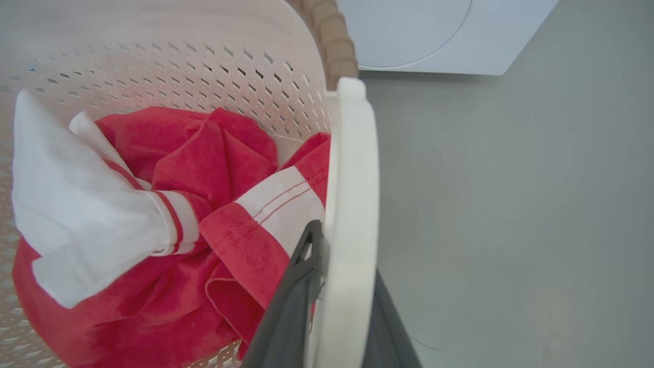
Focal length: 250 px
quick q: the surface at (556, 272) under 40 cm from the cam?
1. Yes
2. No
1.
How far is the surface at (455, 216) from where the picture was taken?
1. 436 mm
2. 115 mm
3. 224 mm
3.
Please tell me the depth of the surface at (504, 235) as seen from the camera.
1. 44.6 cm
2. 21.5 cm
2.
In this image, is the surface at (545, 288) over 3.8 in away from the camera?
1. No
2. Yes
2.
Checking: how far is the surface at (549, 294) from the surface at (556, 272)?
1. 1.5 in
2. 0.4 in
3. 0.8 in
3.
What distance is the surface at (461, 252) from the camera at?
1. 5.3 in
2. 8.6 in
2.
